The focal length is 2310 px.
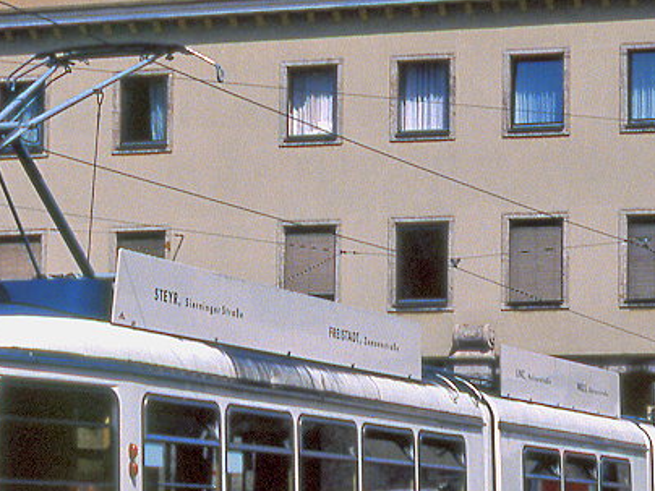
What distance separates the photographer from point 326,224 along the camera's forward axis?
142ft

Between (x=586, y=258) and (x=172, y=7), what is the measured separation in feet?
30.4

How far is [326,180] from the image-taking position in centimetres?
4343

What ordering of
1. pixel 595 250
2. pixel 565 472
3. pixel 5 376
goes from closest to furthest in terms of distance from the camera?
1. pixel 5 376
2. pixel 565 472
3. pixel 595 250

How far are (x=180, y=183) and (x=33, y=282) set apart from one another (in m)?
30.3

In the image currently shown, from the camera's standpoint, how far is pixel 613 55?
138 feet

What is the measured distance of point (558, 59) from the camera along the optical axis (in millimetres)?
42491

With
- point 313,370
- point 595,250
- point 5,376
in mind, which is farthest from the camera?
point 595,250

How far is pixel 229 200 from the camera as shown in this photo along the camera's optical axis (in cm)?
4379

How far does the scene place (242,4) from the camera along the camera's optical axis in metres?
43.5

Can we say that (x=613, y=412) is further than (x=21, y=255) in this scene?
No

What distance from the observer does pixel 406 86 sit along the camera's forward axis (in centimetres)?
4338

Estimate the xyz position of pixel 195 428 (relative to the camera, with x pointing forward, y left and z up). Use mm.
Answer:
(14081, 802, -1113)

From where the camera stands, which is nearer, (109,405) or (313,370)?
(109,405)

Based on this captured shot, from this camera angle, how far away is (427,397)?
17352 mm

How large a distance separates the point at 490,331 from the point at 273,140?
18.3 ft

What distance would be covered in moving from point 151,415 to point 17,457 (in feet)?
3.53

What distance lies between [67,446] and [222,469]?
156 centimetres

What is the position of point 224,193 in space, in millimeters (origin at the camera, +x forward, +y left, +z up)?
(43891, 1947, 981)

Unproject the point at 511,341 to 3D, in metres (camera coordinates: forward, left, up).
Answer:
(41.85, -3.33, -1.73)

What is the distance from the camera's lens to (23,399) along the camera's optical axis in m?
12.8

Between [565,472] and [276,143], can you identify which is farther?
[276,143]

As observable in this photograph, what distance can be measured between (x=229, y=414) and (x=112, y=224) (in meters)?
30.7
